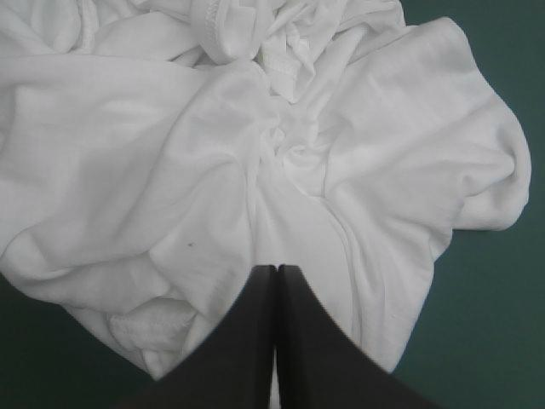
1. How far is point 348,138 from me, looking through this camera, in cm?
~24.8cm
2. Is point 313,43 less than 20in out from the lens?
Yes
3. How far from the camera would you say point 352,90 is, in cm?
~25.4cm
